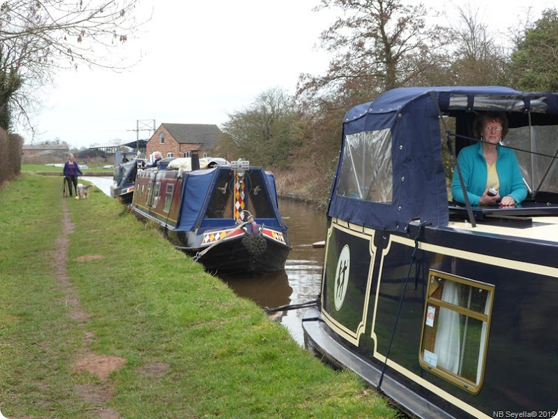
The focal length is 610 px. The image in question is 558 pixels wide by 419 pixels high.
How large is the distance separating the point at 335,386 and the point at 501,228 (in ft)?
5.81

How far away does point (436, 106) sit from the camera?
4418 mm

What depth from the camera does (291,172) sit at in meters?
35.6

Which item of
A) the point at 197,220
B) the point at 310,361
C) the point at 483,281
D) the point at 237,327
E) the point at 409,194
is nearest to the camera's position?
the point at 483,281

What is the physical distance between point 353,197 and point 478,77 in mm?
14613

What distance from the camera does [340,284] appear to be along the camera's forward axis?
19.4 ft

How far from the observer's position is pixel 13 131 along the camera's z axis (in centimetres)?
3180

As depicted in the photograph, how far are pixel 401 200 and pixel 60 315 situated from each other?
4.79 metres

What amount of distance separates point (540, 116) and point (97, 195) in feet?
84.7

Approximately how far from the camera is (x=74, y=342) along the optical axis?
21.1ft

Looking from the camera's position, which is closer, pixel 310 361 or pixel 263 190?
pixel 310 361

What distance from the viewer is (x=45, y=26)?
26.4ft

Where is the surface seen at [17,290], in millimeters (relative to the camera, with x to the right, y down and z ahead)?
(-3611, 1114, 8500)

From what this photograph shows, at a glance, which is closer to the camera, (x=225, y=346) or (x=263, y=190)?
(x=225, y=346)

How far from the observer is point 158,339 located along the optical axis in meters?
6.54

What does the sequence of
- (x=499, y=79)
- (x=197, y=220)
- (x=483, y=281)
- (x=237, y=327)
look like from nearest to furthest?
(x=483, y=281), (x=237, y=327), (x=197, y=220), (x=499, y=79)

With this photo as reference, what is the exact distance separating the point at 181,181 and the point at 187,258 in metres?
2.77

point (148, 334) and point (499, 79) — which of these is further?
point (499, 79)

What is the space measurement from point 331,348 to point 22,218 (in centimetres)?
1453

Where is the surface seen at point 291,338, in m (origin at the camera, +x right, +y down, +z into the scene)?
(0.13, 1.32, 6.30)

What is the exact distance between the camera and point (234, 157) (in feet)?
135

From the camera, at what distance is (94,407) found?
477cm

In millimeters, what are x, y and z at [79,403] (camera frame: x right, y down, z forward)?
(-1574, 1525, 4844)
